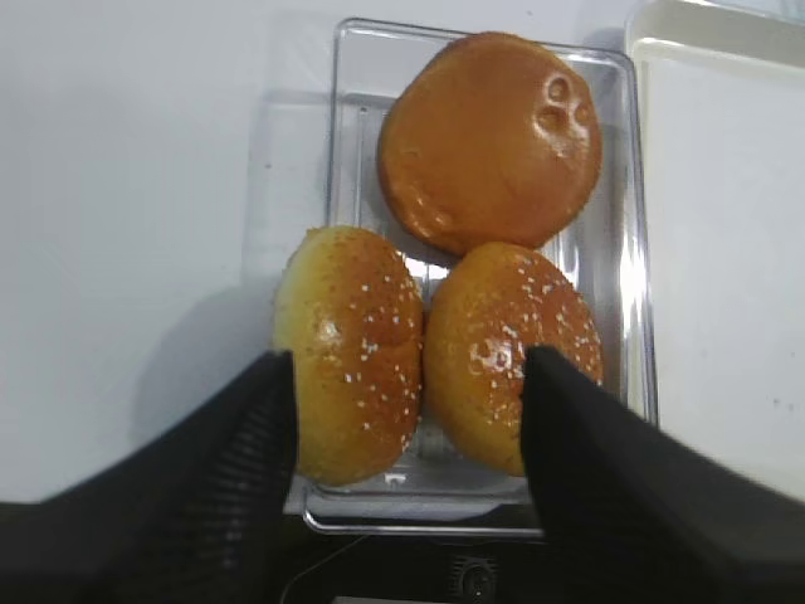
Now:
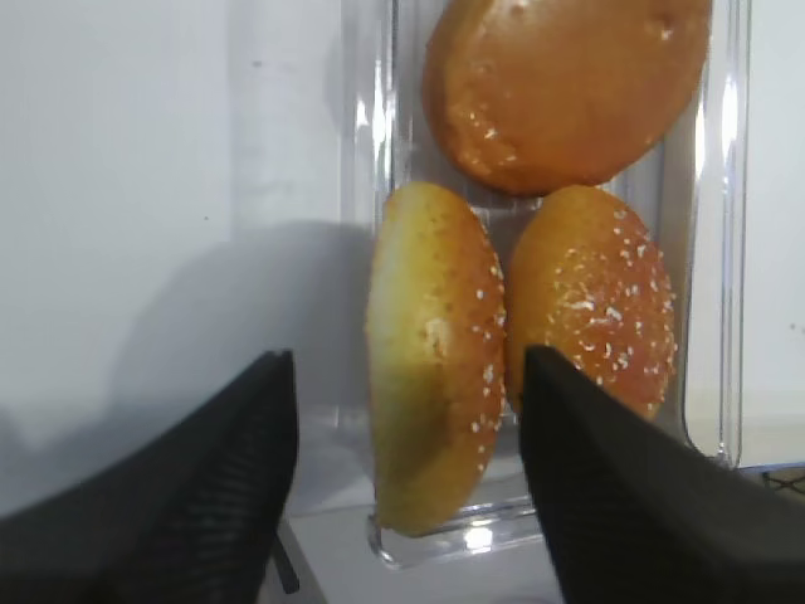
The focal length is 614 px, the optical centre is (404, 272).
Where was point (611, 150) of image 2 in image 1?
[534, 218]
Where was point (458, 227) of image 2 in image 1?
[359, 247]
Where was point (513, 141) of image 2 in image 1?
[448, 210]
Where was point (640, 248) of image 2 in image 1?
[546, 287]
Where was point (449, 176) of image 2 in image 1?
[412, 245]
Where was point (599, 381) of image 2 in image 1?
[494, 385]
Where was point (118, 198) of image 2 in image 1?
[162, 253]
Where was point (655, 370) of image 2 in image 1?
hidden
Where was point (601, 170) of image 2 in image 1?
[529, 235]
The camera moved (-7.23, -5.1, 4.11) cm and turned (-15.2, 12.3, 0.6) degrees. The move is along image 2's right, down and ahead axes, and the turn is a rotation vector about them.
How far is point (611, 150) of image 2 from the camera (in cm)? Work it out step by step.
Match in image 1: (534, 218)
Lens distortion: small
Without the rotation = (534, 218) rotated by (15.2, -12.3, -0.6) degrees = (402, 48)
Shift in x = 402 - 611 = -209 px
Pixels from centre = 402 - 404 = -2 px
Depth = (focal length * move right - pixels from centre * move ahead) / shift = (614 * (-7.23) - (-2) * 4.11) / (-209) = (-4439.22 - (-8.22)) / (-209) = -4431 / (-209) = 21.2 cm
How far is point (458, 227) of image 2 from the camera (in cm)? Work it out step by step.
Match in image 1: (359, 247)
Lens distortion: small
Without the rotation = (359, 247) rotated by (15.2, -12.3, -0.6) degrees = (215, 74)
Shift in x = 215 - 458 = -243 px
Pixels from centre = 215 - 404 = -189 px
Depth = (focal length * move right - pixels from centre * move ahead) / shift = (614 * (-7.23) - (-189) * 4.11) / (-243) = (-4439.22 - (-776.79)) / (-243) = -3662.43 / (-243) = 15.1 cm
